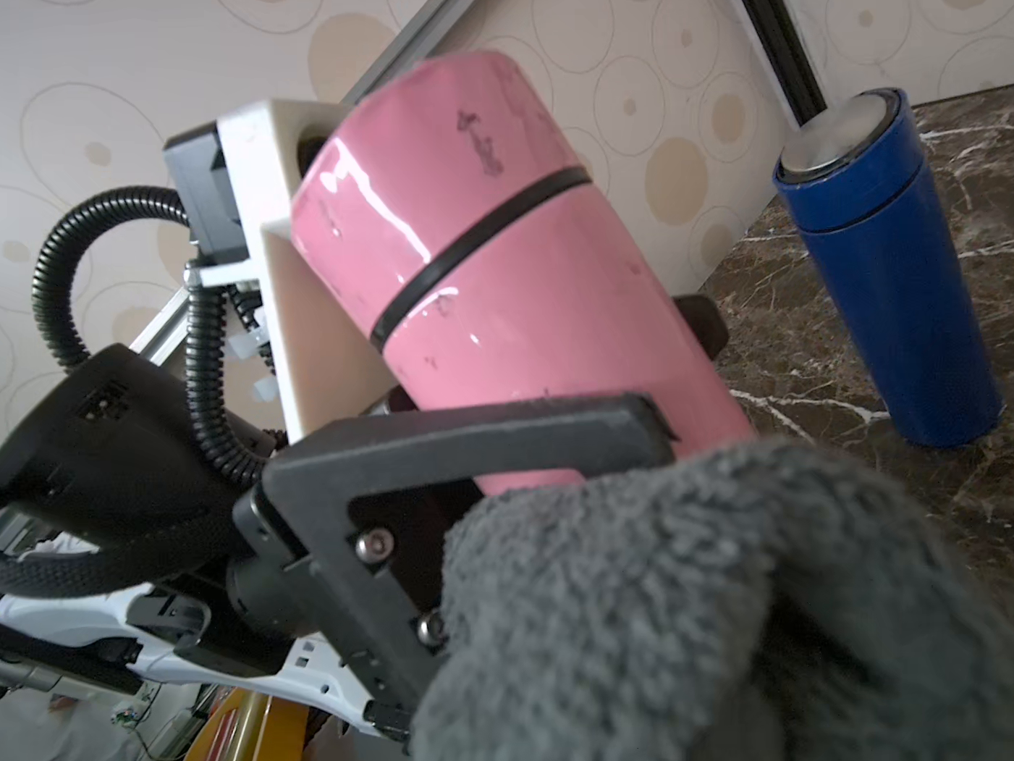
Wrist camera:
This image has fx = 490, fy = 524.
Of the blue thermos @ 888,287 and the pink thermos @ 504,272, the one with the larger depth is the blue thermos.
